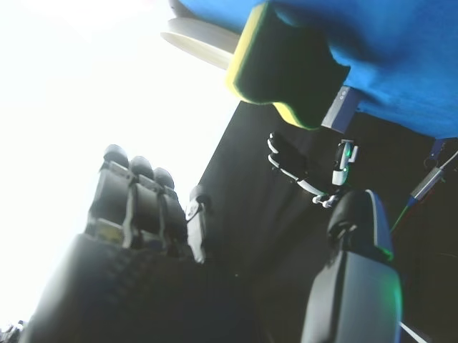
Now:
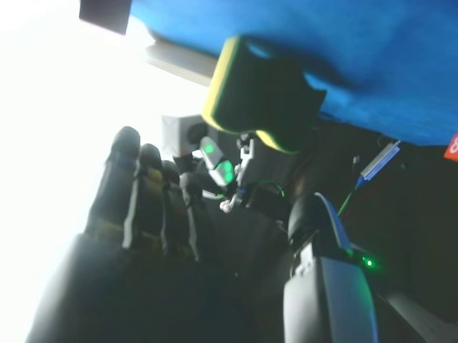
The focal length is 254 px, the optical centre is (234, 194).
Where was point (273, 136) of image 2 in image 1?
[293, 109]
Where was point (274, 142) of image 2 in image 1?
[294, 117]
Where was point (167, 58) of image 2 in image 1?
[190, 32]
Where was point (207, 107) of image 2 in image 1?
[230, 75]
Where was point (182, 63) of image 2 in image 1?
[204, 37]
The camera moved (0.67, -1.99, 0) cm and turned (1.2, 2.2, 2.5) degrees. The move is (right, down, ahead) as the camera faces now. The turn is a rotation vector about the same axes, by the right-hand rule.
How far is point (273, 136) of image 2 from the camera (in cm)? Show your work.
In image 1: (293, 109)
Lens distortion: small
Without the rotation = (293, 109) rotated by (-1.2, -2.2, -2.5) degrees = (279, 113)
Disparity in y = 113 - 136 = -23 px
Pixels from centre = 113 - 194 = -81 px
Depth = (focal length · move down - pixels from centre · move ahead) / disparity = (254 · (-1.99) - (-81) · 0) / (-23) = (-505.46 - 0) / (-23) = -505.46 / (-23) = 22.0 cm
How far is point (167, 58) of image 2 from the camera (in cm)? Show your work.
In image 1: (190, 32)
Lens distortion: too large to triangulate
Depth ≈ 24.9 cm
